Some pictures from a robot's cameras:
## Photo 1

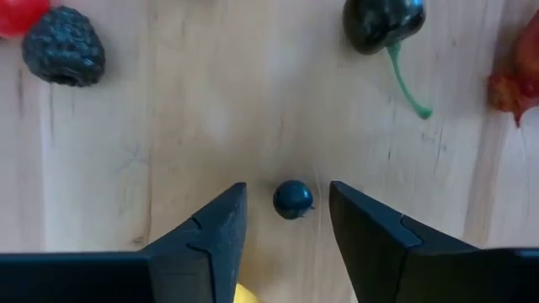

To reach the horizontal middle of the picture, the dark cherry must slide left.
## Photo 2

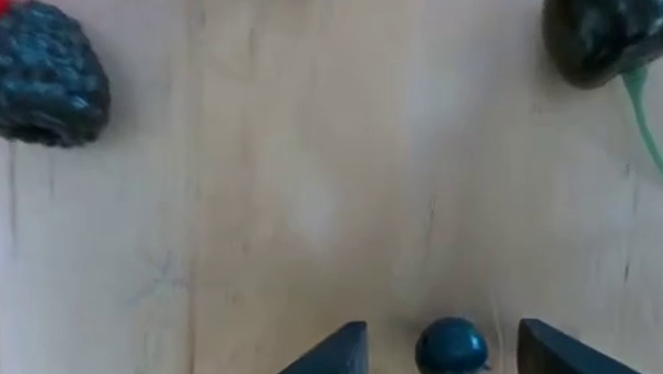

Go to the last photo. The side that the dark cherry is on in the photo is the right.
